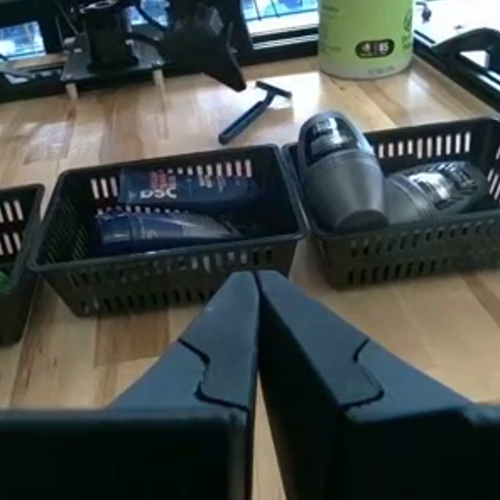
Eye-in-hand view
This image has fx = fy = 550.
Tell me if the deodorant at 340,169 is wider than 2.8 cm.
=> yes
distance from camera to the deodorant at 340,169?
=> 30.0 cm or so.
